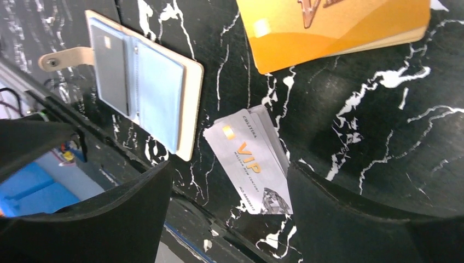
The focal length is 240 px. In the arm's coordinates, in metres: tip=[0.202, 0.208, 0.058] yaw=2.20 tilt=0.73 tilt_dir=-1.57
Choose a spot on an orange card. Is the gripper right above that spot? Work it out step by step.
Orange card: pixel (334, 35)
Spot straight below the gripper: (257, 141)
Offset right in the image ≈ 0.041 m
Offset up in the image ≈ 0.075 m
Image right, in the arm's axes = (cos(yaw), sin(yaw)) = (cos(2.20), sin(2.20)) = (-0.589, 0.808)
Image up, in the arm's axes = (-sin(yaw), cos(yaw)) = (-0.808, -0.589)
Move = offset right * image right + offset up * image up = 0.041 * (-0.589, 0.808) + 0.075 * (-0.808, -0.589) = (-0.085, -0.011) m
New position = tip + move = (0.202, 0.208) + (-0.085, -0.011) = (0.117, 0.197) m
Length of the move = sqrt((-0.085)^2 + (-0.011)^2) = 0.086 m
Lined up (within 0.02 m)? 0.086 >= 0.02, so no
